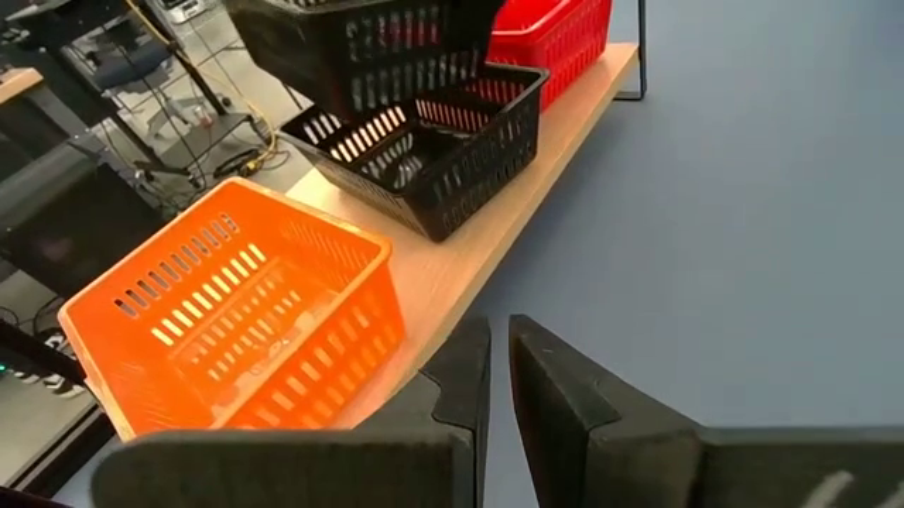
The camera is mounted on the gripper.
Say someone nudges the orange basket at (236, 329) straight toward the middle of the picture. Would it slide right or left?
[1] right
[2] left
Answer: 1
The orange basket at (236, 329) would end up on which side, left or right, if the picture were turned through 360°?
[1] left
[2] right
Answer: 1
